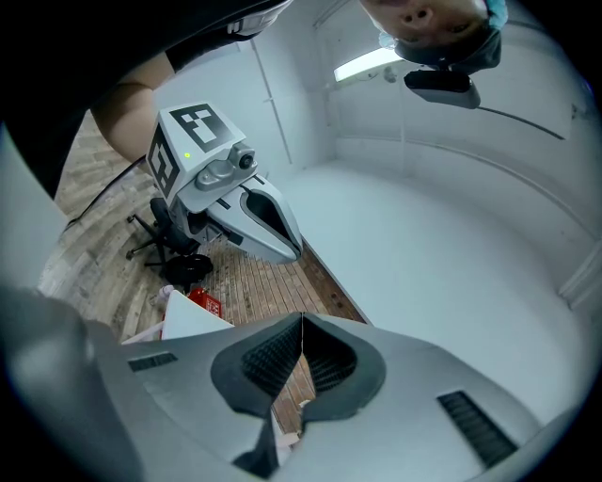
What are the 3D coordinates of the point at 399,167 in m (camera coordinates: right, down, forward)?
(1.317, -0.995, 1.578)

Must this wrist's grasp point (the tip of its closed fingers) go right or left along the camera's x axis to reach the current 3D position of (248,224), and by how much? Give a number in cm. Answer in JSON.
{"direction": "left", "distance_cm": 4.6}

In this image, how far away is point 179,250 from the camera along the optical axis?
1.02 metres

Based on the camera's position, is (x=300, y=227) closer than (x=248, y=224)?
No

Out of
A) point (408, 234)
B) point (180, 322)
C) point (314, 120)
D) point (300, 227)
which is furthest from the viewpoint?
point (314, 120)

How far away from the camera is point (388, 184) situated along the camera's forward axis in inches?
58.50

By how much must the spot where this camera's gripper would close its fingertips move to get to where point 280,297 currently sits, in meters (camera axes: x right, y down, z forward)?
(-0.147, 0.358, 0.884)

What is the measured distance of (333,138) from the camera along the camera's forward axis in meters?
2.46

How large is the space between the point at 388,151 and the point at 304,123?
1.53 m

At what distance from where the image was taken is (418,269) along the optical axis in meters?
0.71

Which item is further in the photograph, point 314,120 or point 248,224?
point 314,120

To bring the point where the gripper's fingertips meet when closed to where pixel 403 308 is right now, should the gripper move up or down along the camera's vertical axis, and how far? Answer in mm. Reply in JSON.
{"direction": "down", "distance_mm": 295}

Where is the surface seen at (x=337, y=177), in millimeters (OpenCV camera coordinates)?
(512, -916, 1930)

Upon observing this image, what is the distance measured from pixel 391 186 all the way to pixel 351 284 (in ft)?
4.36

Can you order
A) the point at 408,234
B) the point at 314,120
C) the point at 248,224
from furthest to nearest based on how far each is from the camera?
the point at 314,120 → the point at 408,234 → the point at 248,224

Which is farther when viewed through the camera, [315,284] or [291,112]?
[291,112]

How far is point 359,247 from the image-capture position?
0.96 metres

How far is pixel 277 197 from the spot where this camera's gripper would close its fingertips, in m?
0.13

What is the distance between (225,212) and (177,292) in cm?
60.2

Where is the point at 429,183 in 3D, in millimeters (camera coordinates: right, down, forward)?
(1544, -698, 1310)

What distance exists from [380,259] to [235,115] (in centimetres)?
266.0

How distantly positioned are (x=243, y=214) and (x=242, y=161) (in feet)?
0.19

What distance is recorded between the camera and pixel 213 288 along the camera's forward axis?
120.6 cm

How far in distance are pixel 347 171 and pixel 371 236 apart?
144.6 centimetres

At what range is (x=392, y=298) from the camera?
0.65 metres

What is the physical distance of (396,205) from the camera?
1179 mm

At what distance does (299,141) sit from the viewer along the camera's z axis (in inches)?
89.34
